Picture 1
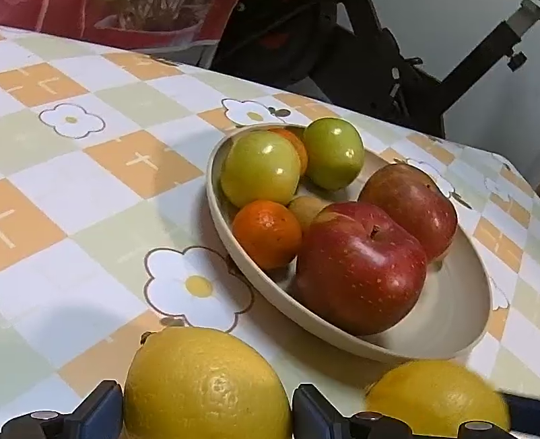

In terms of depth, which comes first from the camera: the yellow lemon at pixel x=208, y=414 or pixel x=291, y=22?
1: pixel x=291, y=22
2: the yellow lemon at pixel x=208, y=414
2
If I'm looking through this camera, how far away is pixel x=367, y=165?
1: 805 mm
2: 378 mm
2
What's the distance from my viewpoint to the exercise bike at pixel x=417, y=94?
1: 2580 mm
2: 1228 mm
2
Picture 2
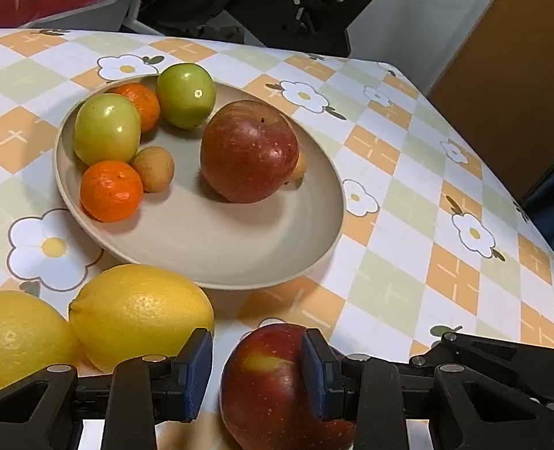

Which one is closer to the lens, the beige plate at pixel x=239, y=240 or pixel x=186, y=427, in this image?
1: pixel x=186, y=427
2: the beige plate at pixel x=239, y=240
1
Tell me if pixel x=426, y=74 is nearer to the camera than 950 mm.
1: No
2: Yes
1
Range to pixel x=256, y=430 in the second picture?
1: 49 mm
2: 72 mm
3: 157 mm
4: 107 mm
3
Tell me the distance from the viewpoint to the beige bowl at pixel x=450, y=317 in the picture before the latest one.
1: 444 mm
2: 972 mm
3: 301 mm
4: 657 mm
3
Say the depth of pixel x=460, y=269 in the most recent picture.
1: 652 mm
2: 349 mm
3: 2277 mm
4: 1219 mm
2
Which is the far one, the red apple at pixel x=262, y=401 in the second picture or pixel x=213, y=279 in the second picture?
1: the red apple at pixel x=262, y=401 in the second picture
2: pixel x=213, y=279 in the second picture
2
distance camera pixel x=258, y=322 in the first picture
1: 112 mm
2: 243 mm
2
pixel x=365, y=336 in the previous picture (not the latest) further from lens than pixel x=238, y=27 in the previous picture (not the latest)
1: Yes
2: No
2
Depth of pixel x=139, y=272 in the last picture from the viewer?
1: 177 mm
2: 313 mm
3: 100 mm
1
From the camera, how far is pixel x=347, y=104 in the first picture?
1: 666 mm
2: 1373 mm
2
